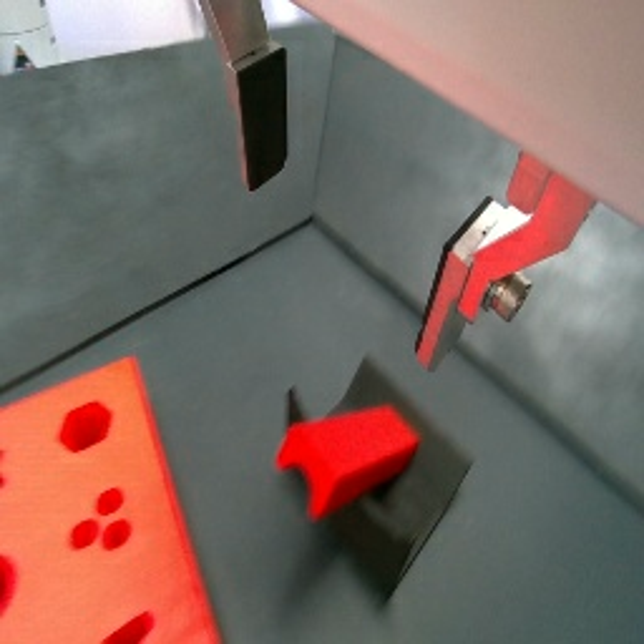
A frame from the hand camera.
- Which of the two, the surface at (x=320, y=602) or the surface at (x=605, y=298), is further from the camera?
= surface at (x=605, y=298)
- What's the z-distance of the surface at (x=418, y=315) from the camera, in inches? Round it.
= 19
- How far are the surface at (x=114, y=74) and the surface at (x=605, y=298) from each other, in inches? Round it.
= 21
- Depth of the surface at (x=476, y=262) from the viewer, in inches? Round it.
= 4
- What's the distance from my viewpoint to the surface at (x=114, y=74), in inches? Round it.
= 17
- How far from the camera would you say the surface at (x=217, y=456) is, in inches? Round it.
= 14
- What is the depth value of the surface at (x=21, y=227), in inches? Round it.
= 15
